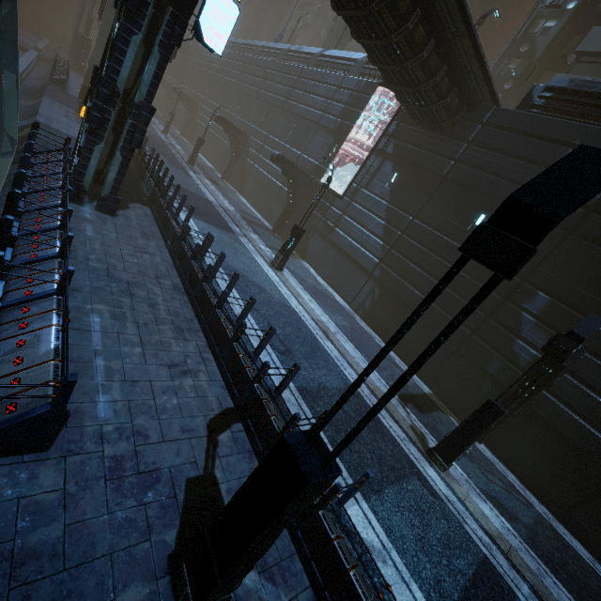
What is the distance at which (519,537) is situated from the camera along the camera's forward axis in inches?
318

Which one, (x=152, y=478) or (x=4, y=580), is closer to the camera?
(x=4, y=580)

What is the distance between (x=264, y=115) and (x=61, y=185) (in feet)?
83.6

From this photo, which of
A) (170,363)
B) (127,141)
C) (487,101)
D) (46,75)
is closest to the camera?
(170,363)

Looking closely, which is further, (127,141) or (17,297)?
(127,141)

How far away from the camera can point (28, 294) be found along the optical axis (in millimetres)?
4902

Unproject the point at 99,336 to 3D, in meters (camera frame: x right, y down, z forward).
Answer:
(-3.82, 0.69, 5.70)

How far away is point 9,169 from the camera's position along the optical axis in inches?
381

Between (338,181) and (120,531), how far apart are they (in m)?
20.2

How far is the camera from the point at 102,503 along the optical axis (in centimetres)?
366

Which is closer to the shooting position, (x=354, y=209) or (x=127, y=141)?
(x=127, y=141)

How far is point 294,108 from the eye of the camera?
2522cm

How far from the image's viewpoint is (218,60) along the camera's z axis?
39.2 m

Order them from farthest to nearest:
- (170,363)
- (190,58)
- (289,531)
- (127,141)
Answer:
1. (190,58)
2. (127,141)
3. (170,363)
4. (289,531)

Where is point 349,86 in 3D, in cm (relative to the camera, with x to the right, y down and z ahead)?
(345, -1496, 2105)

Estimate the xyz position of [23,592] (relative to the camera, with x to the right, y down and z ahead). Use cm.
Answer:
(-258, 271, 280)

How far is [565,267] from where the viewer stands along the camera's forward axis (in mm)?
11336

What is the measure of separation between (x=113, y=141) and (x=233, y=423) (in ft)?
36.5

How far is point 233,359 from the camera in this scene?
6.55 m

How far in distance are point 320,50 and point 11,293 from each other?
30.3 metres

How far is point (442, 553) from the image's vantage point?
6082 millimetres

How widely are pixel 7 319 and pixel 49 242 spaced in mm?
2242

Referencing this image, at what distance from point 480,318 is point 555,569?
26.4 ft
